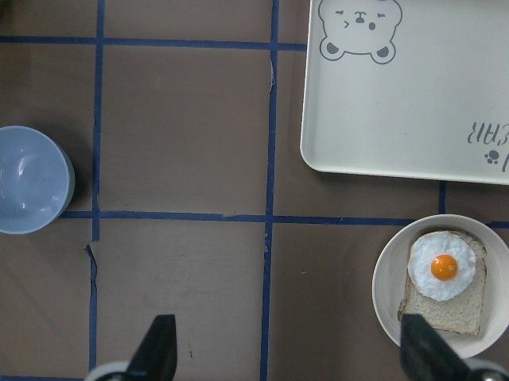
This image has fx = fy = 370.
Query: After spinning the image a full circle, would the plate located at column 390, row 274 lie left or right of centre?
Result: right
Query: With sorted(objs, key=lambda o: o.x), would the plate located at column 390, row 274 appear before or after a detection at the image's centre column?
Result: after
